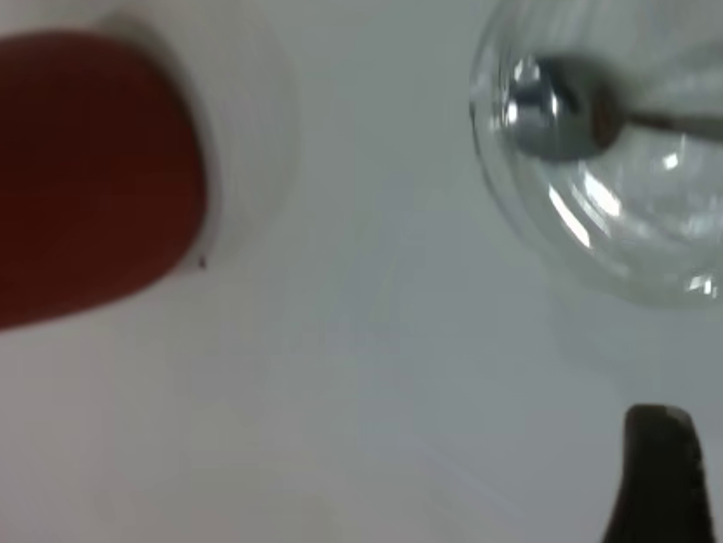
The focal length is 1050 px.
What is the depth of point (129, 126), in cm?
33.3
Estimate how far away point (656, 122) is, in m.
0.243
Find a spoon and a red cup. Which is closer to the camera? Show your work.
Spoon: pixel (565, 113), depth ≈ 25.7 cm
Red cup: pixel (86, 164), depth ≈ 32.0 cm
Comparison: 25.7 < 32.0
Closer to the camera: spoon
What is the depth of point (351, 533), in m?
0.354
